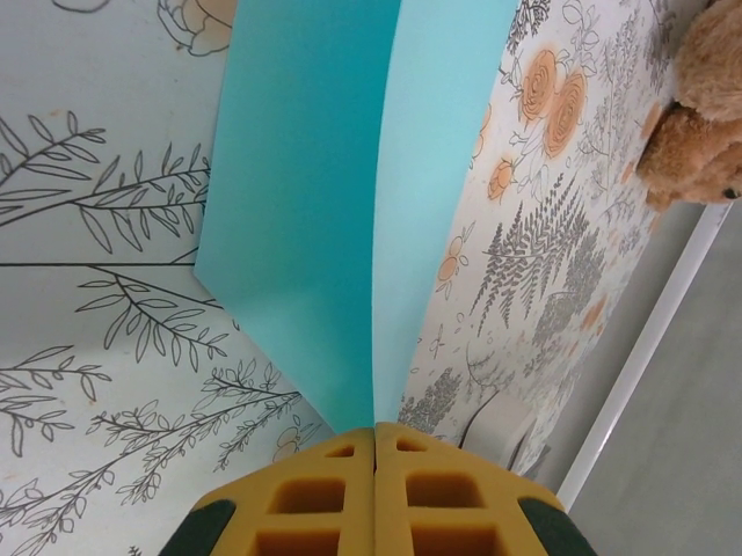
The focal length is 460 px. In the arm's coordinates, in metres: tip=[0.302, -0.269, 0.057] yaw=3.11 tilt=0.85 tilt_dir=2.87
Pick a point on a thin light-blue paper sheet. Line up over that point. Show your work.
Thin light-blue paper sheet: pixel (313, 231)
Where the gripper would land: (327, 410)
Offset right in the image: about 0.007 m (measured in the arm's xy plane; from this camera angle, the point appears left of the landing spot)
Offset up in the image: about 0.041 m
Image right, in the arm's axes = (cos(yaw), sin(yaw)) = (cos(3.11), sin(3.11)) = (-1.000, 0.032)
Image up, in the arm's axes = (-sin(yaw), cos(yaw)) = (-0.032, -1.000)
Move = offset right * image right + offset up * image up = 0.007 * (-1.000, 0.032) + 0.041 * (-0.032, -1.000) = (-0.008, -0.041) m
Target = tip + move = (0.302, -0.269) + (-0.008, -0.041) = (0.294, -0.310) m
Distance to move = sqrt((-0.008)^2 + (-0.041)^2) = 0.042 m
Lined up already (within 0.02 m)? 0.042 >= 0.02, so no
